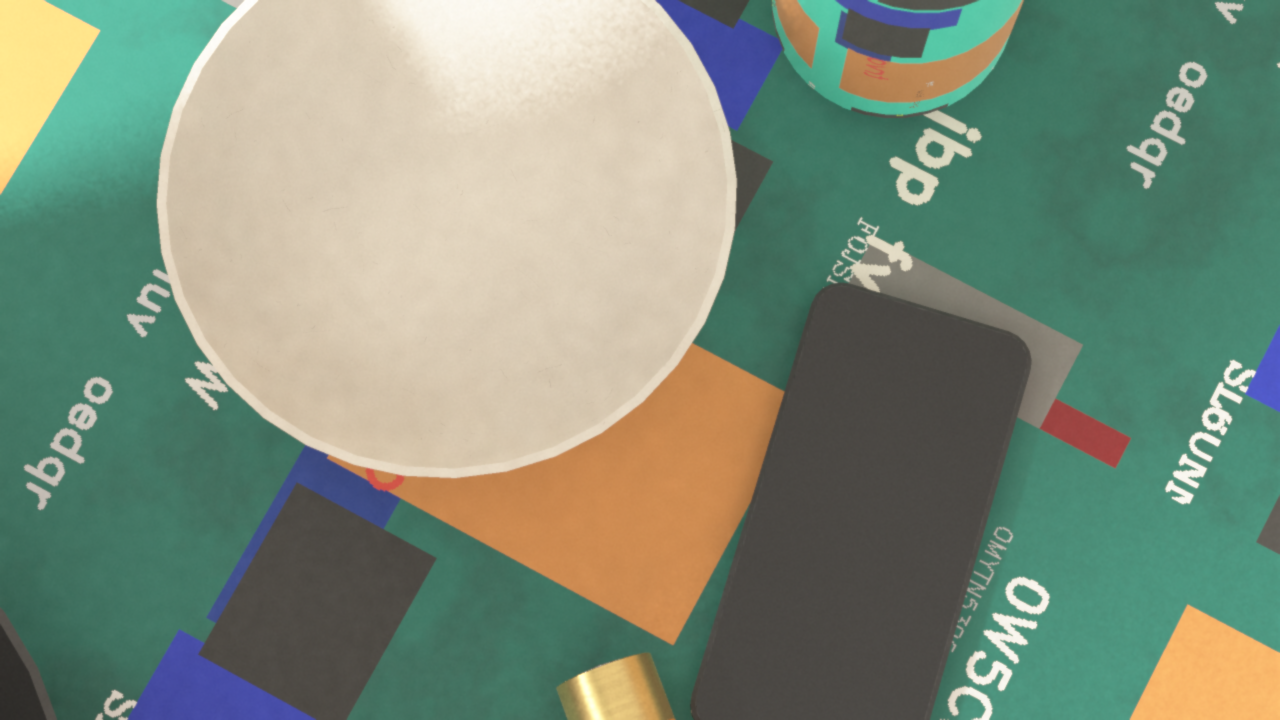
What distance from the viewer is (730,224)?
91.3 centimetres

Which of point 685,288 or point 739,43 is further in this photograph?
point 739,43

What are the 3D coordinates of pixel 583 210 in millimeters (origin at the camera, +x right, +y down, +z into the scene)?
(-19, -51, 977)

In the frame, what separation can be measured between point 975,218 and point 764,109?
3.25 inches

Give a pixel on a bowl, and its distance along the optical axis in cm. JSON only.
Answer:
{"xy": [446, 220], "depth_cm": 97.7}

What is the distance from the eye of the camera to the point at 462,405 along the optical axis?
0.953 meters

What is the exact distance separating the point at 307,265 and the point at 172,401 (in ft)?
0.214

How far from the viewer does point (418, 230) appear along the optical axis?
3.204 feet

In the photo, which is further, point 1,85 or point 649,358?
point 1,85

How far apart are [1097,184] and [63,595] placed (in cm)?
38.1

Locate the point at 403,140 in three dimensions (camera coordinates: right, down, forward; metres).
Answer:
(-0.082, -0.076, 0.983)

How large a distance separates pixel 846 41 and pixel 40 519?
0.315m

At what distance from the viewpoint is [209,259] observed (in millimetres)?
936

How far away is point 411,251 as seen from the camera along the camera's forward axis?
3.199 ft

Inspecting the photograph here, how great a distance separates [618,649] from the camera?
37.43 inches

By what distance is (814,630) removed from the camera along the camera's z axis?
0.944 m

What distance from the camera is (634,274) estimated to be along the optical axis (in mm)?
961

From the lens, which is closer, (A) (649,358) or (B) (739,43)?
(A) (649,358)
